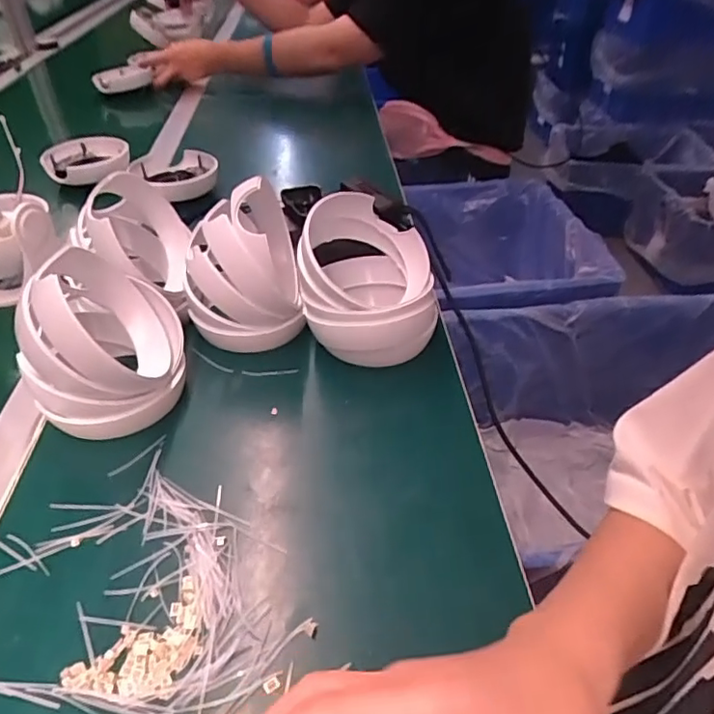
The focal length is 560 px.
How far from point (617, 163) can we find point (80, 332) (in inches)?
105.73

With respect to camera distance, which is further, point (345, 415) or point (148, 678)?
point (345, 415)

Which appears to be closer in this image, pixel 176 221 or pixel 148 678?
pixel 148 678

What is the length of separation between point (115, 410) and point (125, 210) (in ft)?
0.765

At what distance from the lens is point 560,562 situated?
0.544 metres

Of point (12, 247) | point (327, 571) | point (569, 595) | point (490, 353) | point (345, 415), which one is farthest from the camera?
point (490, 353)

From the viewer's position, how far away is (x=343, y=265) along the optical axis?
0.554 meters

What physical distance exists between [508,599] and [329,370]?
248 mm

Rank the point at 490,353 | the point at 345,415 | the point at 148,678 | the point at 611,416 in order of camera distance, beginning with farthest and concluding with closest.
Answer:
the point at 611,416 > the point at 490,353 > the point at 345,415 > the point at 148,678

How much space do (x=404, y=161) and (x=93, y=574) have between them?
1166mm

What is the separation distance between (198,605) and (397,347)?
255 millimetres

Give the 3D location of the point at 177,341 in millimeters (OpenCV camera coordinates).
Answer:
(-154, -14, 478)

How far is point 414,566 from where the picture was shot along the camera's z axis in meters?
0.361

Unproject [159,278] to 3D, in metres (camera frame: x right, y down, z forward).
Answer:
(-0.212, -0.085, 0.603)

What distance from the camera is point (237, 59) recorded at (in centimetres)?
122.9

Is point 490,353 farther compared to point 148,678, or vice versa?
point 490,353

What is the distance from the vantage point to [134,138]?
1.283 metres

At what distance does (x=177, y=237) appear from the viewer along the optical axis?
582 mm

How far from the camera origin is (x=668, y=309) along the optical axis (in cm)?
89.3

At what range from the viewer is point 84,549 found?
14.44 inches

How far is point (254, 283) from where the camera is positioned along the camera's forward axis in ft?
1.524

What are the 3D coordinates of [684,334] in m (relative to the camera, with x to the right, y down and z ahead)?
(0.538, -0.037, 0.920)

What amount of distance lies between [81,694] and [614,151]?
2.862 metres
